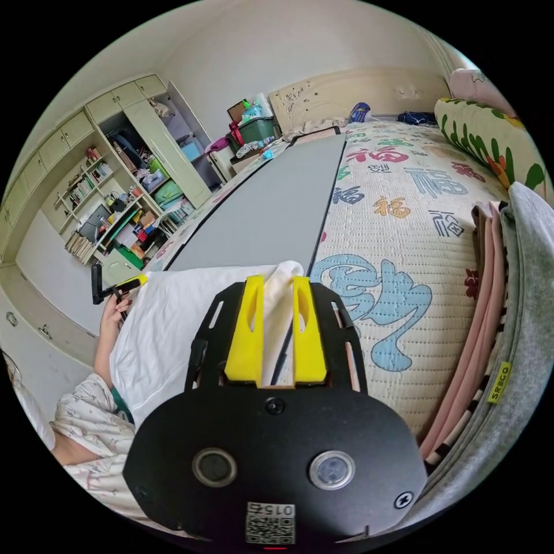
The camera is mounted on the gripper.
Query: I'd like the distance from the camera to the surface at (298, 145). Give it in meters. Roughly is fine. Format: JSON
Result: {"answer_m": 1.13}
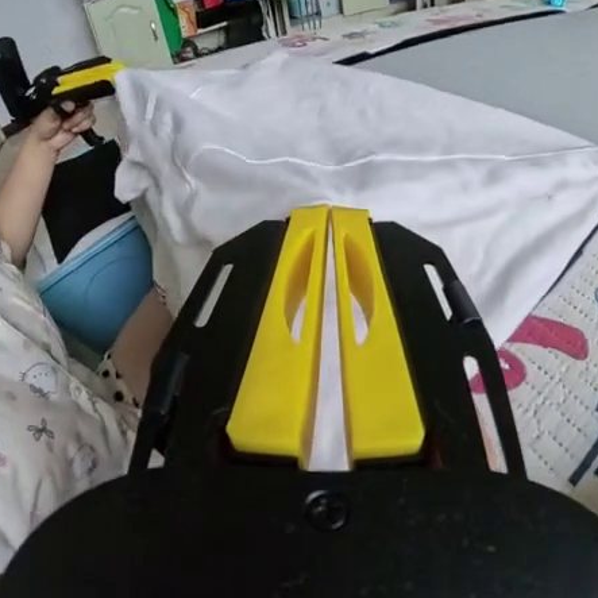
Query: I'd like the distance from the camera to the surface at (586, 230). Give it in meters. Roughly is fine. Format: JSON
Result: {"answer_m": 0.29}
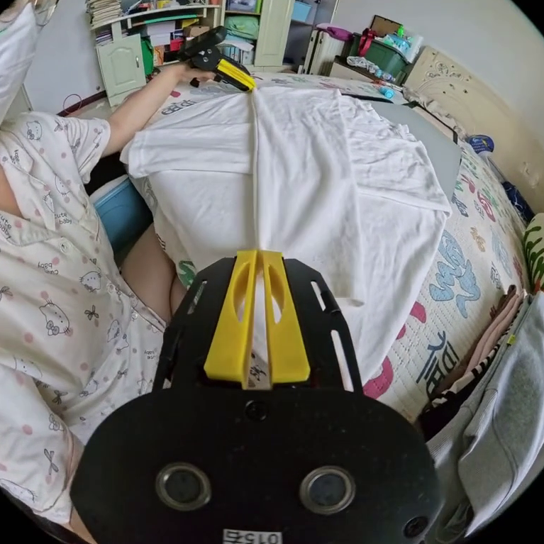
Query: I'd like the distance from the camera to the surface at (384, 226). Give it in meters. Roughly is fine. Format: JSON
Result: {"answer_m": 0.31}
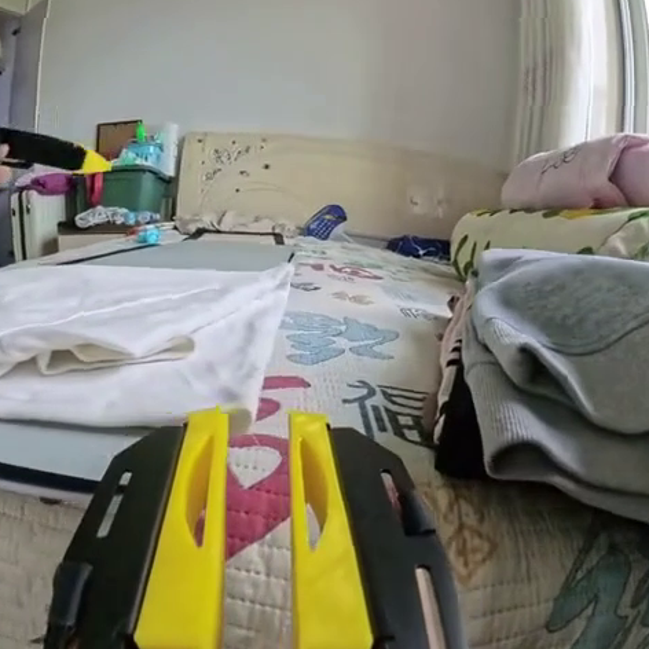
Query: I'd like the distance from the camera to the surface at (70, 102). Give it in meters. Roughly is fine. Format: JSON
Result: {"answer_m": 2.58}
